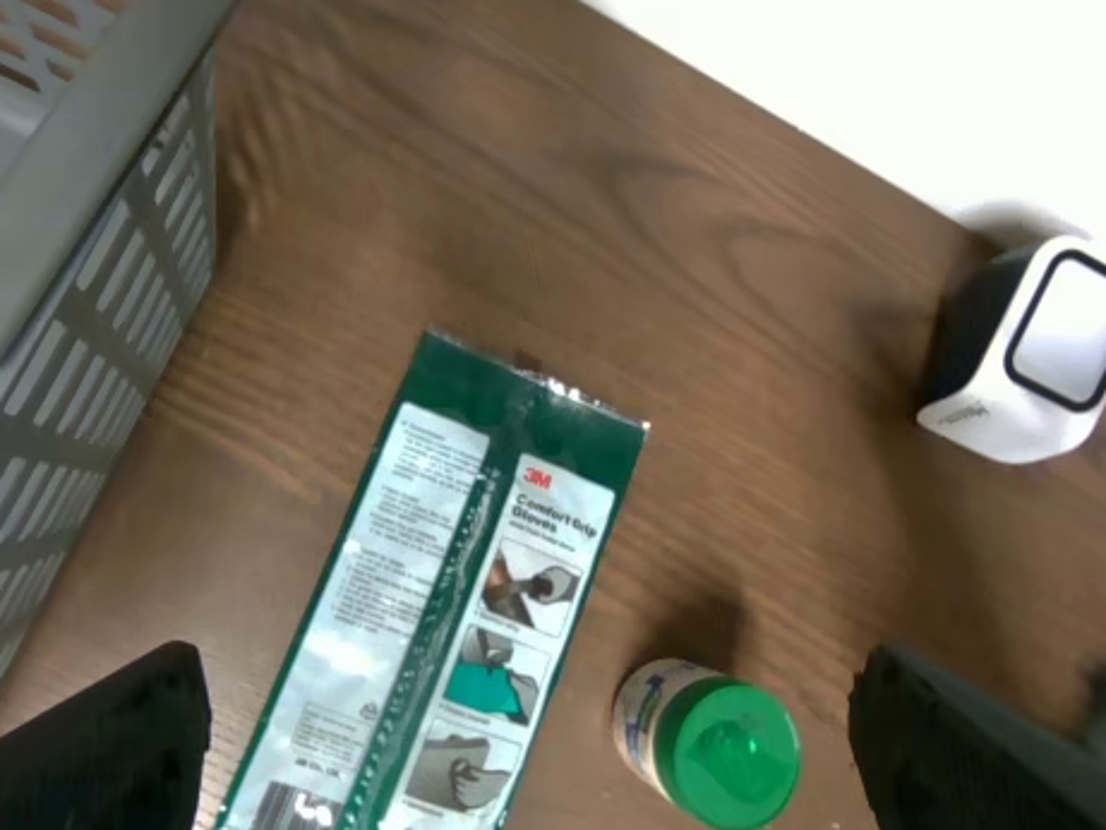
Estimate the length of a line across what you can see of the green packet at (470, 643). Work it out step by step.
Physical size ≈ 13.5 cm
Edges: (320, 581), (557, 679)
Size in pixels = √((557 - 320)² + (679 - 581)²) = 256 px
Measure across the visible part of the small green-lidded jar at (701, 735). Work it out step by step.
Physical size ≈ 9.8 cm
Edges: (623, 684), (791, 795)
Size in pixels = √((791 - 623)² + (795 - 684)²) = 201 px
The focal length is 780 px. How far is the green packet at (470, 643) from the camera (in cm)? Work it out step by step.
Depth = focal length × physical size / size in pixels = 780 × 13.5 / 256 = 41.1 cm
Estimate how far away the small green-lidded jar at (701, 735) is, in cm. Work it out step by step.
Depth = focal length × physical size / size in pixels = 780 × 9.8 / 201 = 38.0 cm
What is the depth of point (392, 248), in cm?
44.2
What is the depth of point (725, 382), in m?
0.481
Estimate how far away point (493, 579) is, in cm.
41.2
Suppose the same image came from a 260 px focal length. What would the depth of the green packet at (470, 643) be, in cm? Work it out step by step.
Depth = focal length × physical size / size in pixels = 260 × 13.5 / 256 = 13.7 cm
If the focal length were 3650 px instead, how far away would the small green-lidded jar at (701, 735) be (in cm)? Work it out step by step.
Depth = focal length × physical size / size in pixels = 3650 × 9.8 / 201 = 178.0 cm
